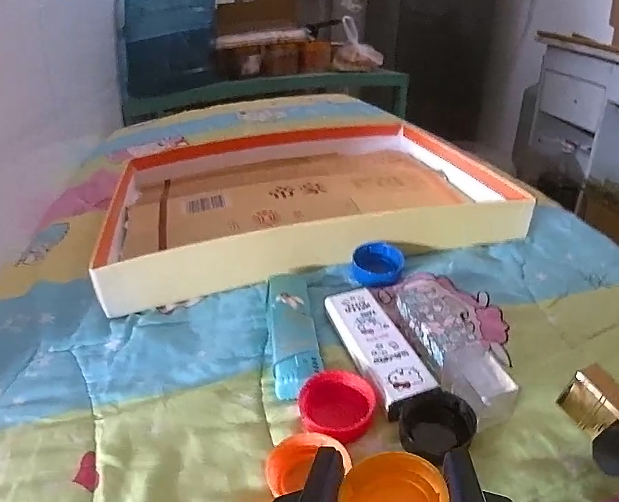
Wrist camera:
1. how much farther is point <611, 269> compared to point <399, 352>
Answer in mm.
About 81 mm.
2. Please determine how far apart point <193, 392> and point <380, 56> are. Answer in mm.
1276 mm or so.
3. Depth estimate for point <193, 392>, please. Answer in mm.
About 181 mm.
4. Compute the depth of point <380, 56> in camera coordinates. Answer in mm.
That's 1234 mm.
